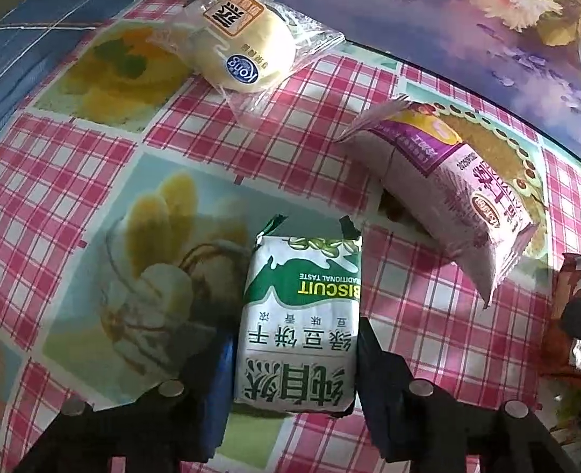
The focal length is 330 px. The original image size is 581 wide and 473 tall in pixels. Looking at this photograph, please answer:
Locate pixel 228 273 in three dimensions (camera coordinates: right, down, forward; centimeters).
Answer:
(-2.7, 1.6, 13.8)

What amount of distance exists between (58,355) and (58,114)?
155 mm

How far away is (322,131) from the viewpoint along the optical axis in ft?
0.571

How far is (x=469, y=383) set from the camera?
0.125 metres

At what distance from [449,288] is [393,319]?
3.4 cm

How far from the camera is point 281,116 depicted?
176 mm

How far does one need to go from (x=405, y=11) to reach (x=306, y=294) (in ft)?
0.673

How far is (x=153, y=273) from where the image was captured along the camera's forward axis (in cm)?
13.5

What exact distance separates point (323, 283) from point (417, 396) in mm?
51

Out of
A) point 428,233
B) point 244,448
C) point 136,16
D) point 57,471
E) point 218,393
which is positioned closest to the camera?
point 57,471

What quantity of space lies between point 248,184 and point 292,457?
0.404 feet

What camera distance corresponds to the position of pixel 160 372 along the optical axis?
0.119 meters

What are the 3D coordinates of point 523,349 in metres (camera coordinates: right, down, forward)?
(0.120, 0.057, 0.131)

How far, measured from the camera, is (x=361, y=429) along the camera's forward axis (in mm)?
116

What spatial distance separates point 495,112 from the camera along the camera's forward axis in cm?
20.2

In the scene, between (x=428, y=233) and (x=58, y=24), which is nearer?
(x=428, y=233)

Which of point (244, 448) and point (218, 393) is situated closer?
point (218, 393)

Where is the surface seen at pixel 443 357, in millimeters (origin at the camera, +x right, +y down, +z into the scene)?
(68, 54, 129)

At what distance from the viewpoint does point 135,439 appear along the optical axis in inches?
2.22

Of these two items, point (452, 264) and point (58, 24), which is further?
point (58, 24)

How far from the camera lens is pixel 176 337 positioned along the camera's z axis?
12.5 cm

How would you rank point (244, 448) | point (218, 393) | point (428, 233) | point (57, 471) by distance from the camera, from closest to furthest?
point (57, 471), point (218, 393), point (244, 448), point (428, 233)

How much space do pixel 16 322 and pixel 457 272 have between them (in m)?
0.221
